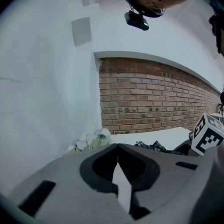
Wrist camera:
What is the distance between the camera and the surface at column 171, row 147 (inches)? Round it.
9 in

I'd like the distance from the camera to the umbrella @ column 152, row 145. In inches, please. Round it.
8 in

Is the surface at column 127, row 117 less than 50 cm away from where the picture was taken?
no

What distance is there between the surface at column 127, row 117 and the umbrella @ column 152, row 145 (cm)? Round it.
44 cm

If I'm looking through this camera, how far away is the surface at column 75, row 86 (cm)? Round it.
41 cm

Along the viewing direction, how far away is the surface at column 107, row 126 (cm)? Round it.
65 cm

